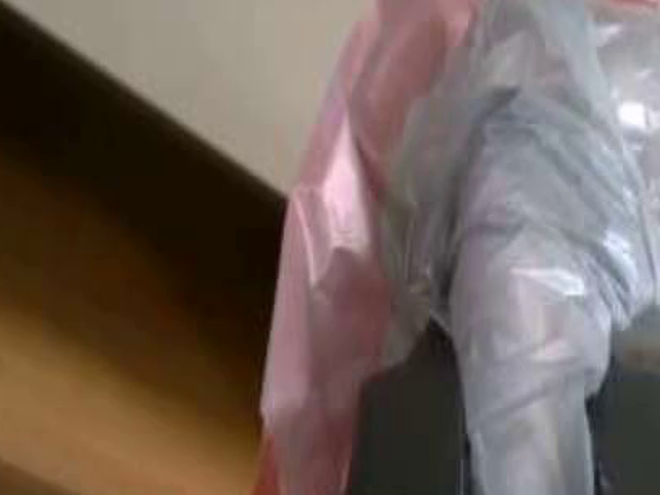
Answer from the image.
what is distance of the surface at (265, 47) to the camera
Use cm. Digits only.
33.1
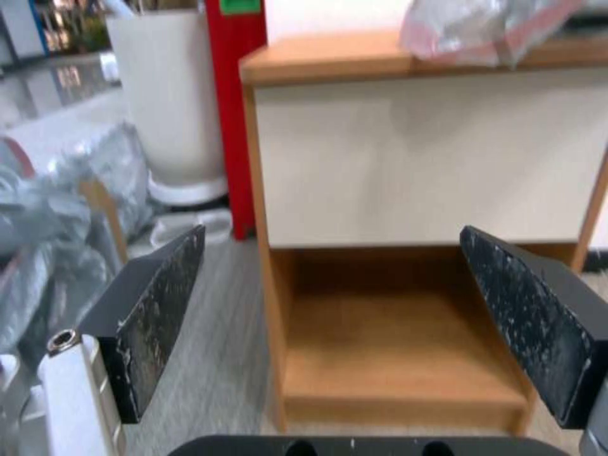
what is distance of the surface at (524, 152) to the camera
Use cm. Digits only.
31.7
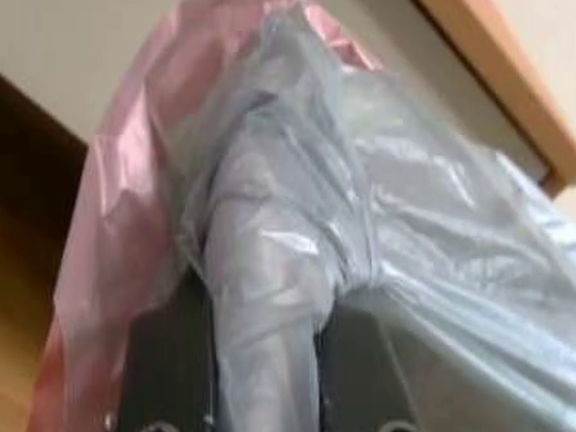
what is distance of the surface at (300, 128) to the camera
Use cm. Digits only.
14.7
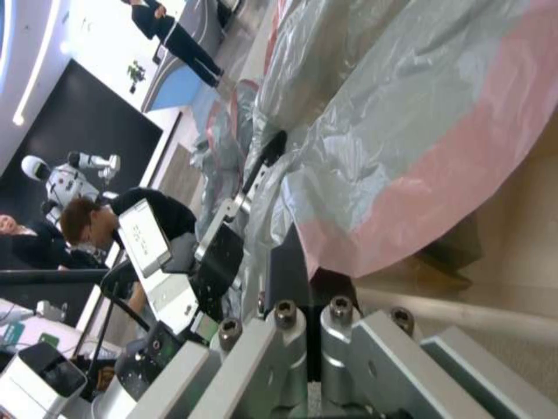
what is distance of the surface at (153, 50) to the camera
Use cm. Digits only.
494.1
